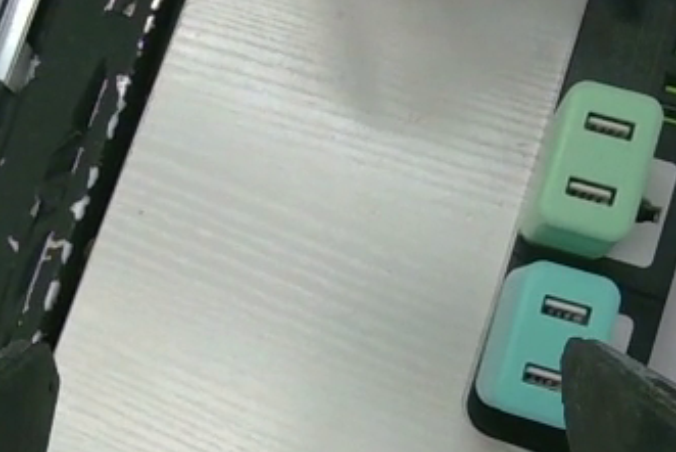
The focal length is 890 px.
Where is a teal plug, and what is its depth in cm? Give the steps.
Position in the image: (560, 303)
Edges: (521, 415), (570, 267)
Apparent span = sqrt((570 - 521)^2 + (415 - 267)^2) = 156 px
Real span: about 4.0 cm
Distance = focal length * real span / apparent span = 890 * 4.0 / 156 = 22.8 cm
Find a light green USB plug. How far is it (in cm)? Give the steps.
Position in the image: (601, 131)
Edges: (570, 251), (615, 88)
Apparent span = sqrt((615 - 570)^2 + (251 - 88)^2) = 169 px
Real span: about 4.4 cm
Distance = focal length * real span / apparent span = 890 * 4.4 / 169 = 23.2 cm
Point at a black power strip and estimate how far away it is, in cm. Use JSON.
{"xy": [668, 17], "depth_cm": 27.6}
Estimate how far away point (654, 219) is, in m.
0.266
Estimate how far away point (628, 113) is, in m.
0.228
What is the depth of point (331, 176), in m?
0.317
